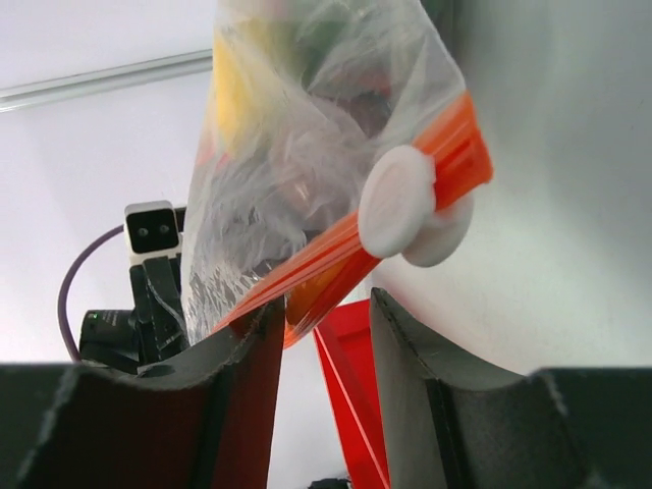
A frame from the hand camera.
sideways move needed to align with the orange zip strip @ 455,153? Reply in plain English.
Answer:
The sideways correction needed to align the end effector with the orange zip strip @ 455,153 is 0.028m right.
What is the depth value of the orange zip strip @ 455,153? Reply in plain English.
Answer:
The depth at the orange zip strip @ 455,153 is 0.086m.
